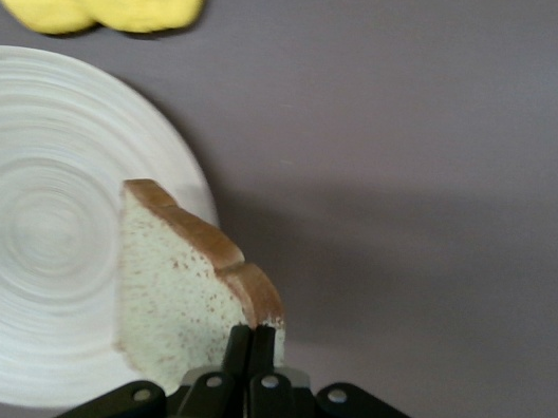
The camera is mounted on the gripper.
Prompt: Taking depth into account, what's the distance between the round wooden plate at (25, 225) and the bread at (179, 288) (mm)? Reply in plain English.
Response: 234 mm or so.

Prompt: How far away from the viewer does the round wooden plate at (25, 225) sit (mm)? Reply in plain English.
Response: About 341 mm from the camera.

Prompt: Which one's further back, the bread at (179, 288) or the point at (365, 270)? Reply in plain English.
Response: The point at (365, 270) is deeper.

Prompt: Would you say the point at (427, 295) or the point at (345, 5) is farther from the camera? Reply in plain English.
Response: Probably the point at (427, 295).

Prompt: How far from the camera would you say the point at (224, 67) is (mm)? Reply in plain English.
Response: I'd estimate 330 mm.

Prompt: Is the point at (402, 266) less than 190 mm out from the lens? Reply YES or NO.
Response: NO

